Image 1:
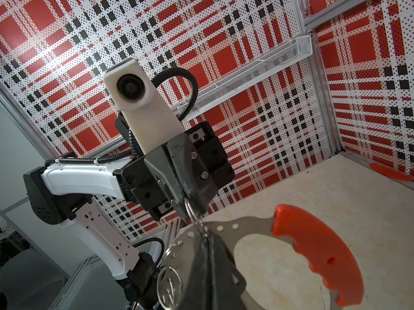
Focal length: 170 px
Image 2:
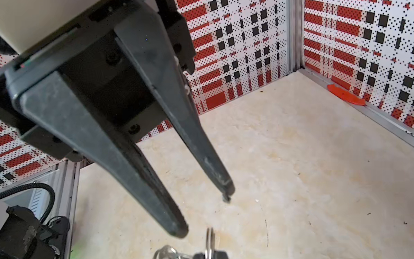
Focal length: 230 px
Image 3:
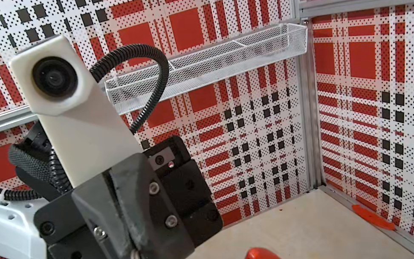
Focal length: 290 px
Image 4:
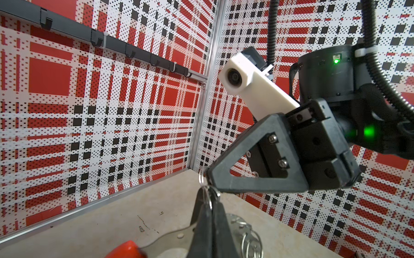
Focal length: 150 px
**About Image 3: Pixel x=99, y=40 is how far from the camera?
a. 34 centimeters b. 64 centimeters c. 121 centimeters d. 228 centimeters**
b

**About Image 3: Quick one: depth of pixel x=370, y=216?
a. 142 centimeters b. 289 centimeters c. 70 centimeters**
c

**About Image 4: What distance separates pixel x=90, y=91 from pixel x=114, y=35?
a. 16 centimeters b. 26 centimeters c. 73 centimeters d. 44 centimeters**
a

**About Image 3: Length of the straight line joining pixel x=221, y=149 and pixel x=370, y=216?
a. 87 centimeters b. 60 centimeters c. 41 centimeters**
c

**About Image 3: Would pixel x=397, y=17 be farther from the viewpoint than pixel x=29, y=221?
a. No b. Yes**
b

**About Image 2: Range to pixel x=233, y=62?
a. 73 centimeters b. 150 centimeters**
a

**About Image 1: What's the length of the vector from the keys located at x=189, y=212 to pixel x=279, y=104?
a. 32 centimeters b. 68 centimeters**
b

